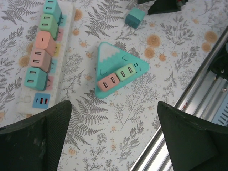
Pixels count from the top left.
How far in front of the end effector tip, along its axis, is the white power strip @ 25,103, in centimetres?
~8.3 centimetres
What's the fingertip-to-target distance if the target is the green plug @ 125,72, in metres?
~0.149 metres
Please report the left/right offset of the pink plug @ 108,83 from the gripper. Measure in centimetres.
1.0 centimetres to the left
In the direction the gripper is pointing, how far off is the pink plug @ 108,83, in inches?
~4.1 inches
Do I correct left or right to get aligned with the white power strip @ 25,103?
left
